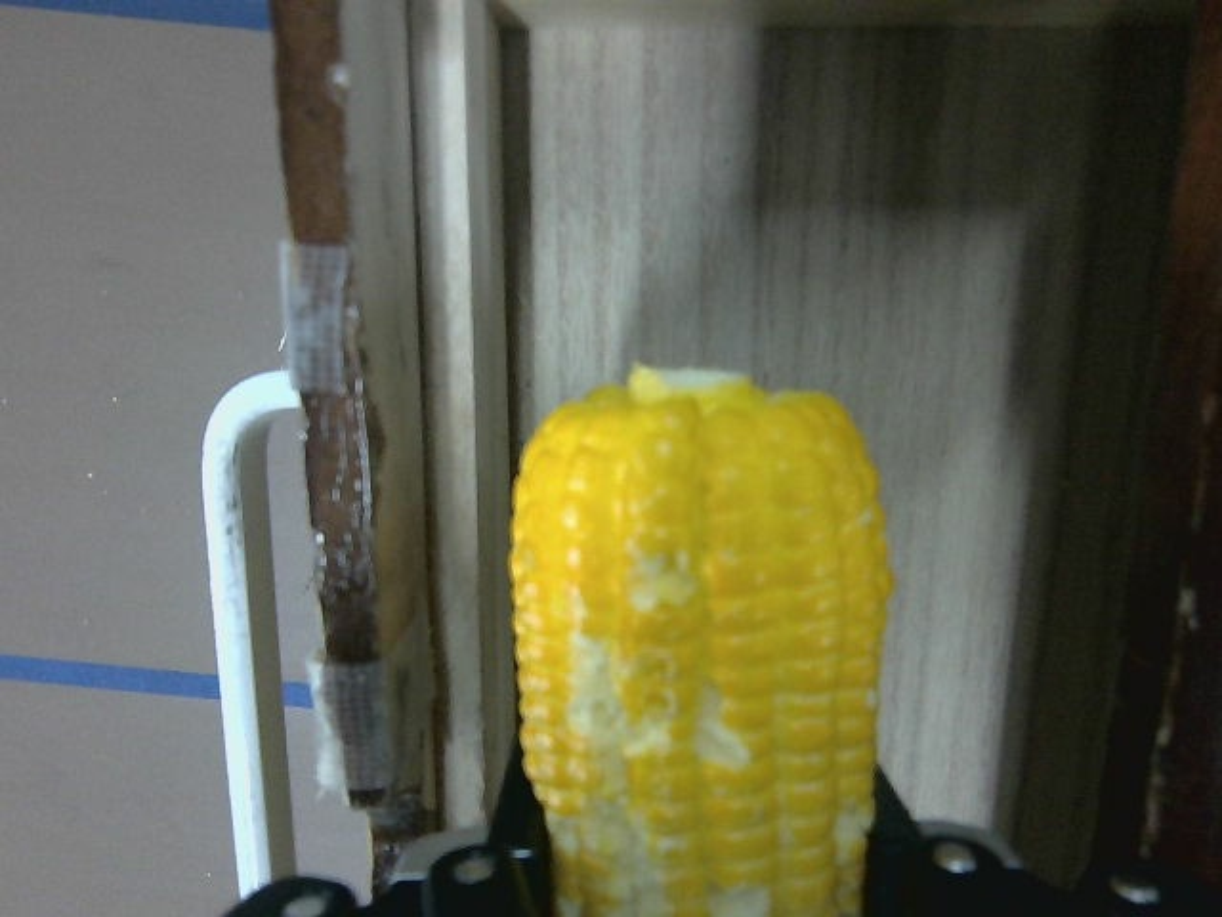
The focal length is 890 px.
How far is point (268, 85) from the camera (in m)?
0.30
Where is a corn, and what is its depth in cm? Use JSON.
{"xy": [701, 581], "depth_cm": 10.8}
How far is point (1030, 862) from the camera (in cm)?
22.0
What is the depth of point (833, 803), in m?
0.12
